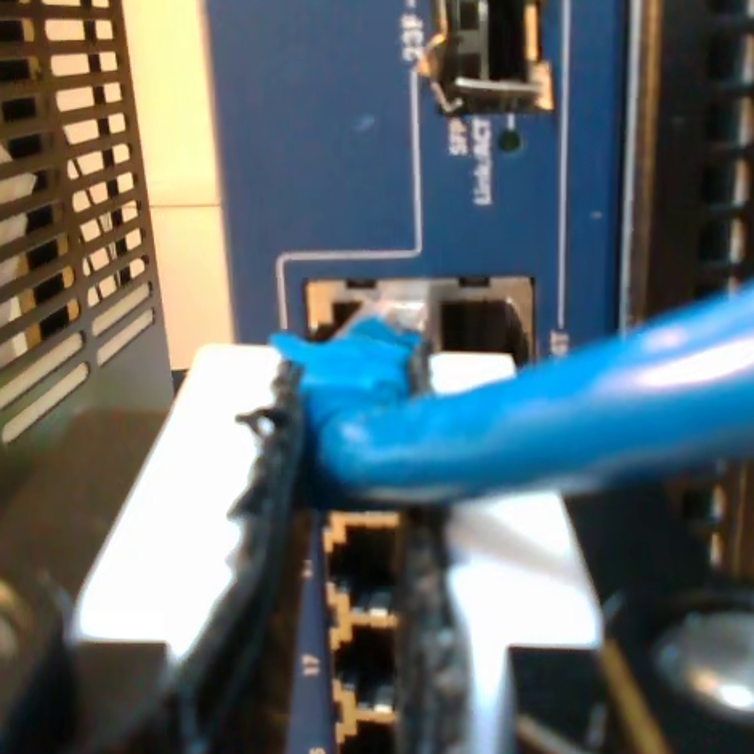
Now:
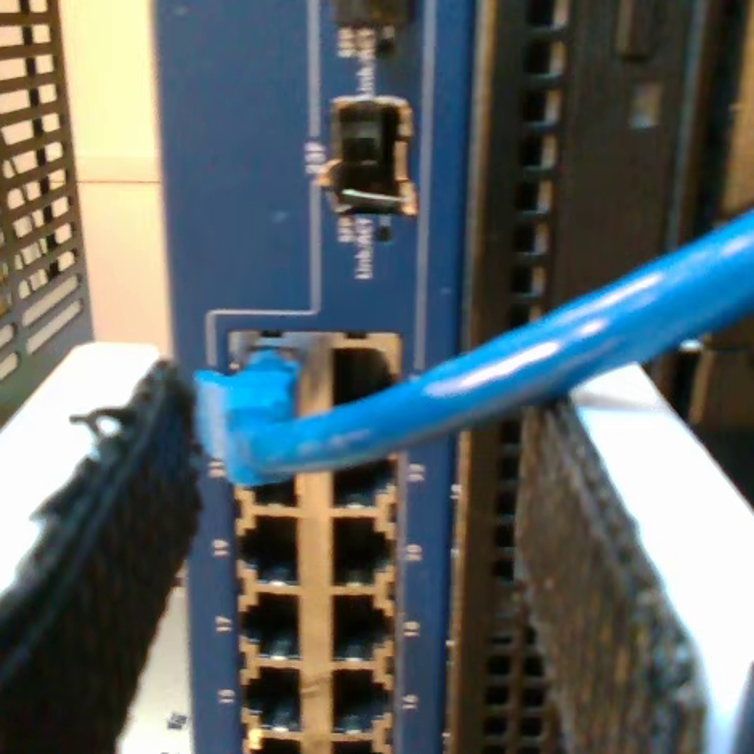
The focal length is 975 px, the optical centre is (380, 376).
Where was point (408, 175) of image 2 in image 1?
[541, 52]
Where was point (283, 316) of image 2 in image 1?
[375, 260]
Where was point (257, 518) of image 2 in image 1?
[347, 529]
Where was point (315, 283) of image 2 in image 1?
[417, 213]
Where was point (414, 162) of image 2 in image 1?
[550, 29]
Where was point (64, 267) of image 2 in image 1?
[135, 274]
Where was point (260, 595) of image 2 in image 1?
[356, 629]
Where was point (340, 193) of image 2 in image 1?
[448, 84]
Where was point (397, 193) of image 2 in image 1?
[526, 79]
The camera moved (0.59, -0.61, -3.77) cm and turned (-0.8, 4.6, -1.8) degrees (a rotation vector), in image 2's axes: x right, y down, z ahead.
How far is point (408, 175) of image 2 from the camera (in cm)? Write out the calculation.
Match in image 1: (541, 52)
Lens distortion: small
Corrected for the turn = (541, 52) rotated by (0.8, -4.6, 1.8) degrees = (472, 44)
Parallax in y = 44 - 175 = -131 px
Pixels from centre = 44 - 376 = -332 px
Depth = (focal length * move down - pixels from centre * move ahead) / parallax = (975 * (-0.61) - (-332) * (-3.77)) / (-131) = (-594.75 - 1251.64) / (-131) = -1846.39 / (-131) = 14.1 cm
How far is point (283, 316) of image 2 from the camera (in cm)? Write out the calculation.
Match in image 1: (375, 260)
Lens distortion: small
Corrected for the turn = (375, 260) rotated by (0.8, -4.6, 1.8) degrees = (300, 244)
Parallax in y = 244 - 316 = -72 px
Pixels from centre = 244 - 376 = -132 px
Depth = (focal length * move down - pixels from centre * move ahead) / parallax = (975 * (-0.61) - (-132) * (-3.77)) / (-72) = (-594.75 - 497.64) / (-72) = -1092.39 / (-72) = 15.2 cm
